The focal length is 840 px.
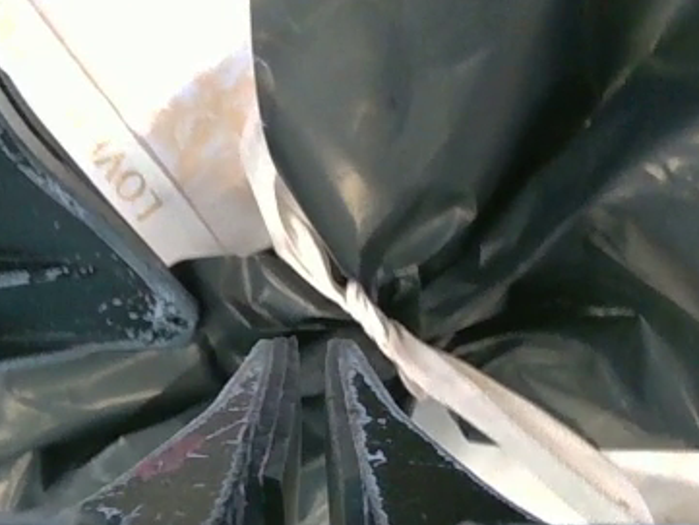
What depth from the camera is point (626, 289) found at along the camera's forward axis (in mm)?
178

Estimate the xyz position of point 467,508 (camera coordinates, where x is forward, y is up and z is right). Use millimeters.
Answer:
(78, -23, 11)

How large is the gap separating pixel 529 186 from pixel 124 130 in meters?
0.139

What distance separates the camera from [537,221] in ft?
0.581

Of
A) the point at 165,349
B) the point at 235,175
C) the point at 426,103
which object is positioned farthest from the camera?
the point at 235,175

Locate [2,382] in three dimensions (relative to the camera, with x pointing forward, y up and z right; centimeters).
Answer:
(21.6, -3.1, -9.0)

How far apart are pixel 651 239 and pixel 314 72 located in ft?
0.248

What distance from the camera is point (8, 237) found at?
0.174m

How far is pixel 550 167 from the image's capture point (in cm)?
17.9

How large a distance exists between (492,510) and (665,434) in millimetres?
121

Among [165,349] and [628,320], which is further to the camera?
[165,349]

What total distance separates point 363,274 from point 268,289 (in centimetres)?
3.3

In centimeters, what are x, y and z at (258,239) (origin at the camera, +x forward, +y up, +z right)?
(25.2, 0.7, -2.8)

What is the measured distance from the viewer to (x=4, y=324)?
185mm

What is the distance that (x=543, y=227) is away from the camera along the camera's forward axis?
0.176 m

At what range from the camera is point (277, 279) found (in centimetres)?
20.1

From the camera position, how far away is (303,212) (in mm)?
180

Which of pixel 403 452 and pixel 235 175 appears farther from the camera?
pixel 235 175

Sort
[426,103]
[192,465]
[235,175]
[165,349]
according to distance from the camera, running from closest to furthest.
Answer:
1. [192,465]
2. [426,103]
3. [165,349]
4. [235,175]

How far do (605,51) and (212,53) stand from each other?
0.417ft

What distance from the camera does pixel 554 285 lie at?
0.183 m

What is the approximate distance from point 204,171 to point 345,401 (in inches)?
6.28
